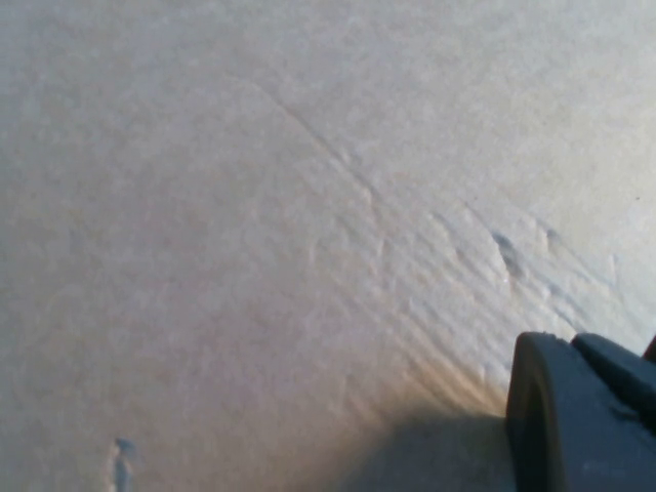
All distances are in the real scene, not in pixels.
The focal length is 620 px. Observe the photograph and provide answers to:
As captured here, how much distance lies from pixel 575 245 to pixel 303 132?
0.070 meters

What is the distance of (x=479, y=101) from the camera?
0.527 feet

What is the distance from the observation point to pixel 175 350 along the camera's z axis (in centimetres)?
10.7

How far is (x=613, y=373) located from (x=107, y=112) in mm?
104

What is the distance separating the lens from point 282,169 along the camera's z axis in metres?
0.131

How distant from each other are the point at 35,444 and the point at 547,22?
17.2 centimetres

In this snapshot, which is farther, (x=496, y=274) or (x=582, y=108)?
(x=582, y=108)

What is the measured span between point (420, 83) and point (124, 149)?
0.249 feet

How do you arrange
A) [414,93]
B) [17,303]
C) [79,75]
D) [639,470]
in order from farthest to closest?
[414,93] > [79,75] > [17,303] > [639,470]

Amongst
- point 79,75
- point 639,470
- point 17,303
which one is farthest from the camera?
point 79,75

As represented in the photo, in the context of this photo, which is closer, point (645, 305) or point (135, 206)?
point (135, 206)

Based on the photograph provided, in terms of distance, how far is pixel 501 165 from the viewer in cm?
15.3

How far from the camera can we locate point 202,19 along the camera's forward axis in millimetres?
144

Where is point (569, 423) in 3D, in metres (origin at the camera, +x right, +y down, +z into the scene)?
(0.033, 0.023, 0.083)

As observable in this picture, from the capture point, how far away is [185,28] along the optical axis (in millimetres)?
141

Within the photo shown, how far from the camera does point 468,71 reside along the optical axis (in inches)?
6.50

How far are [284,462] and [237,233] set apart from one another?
1.71 inches

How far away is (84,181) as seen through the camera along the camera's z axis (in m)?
0.116

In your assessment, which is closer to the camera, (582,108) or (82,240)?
(82,240)

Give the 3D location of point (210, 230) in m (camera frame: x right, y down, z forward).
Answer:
(-0.021, -0.005, 0.119)

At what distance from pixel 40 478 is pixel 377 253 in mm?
72

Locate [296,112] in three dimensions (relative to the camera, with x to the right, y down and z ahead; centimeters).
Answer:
(-0.6, -3.2, 13.9)

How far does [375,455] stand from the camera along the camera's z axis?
109mm
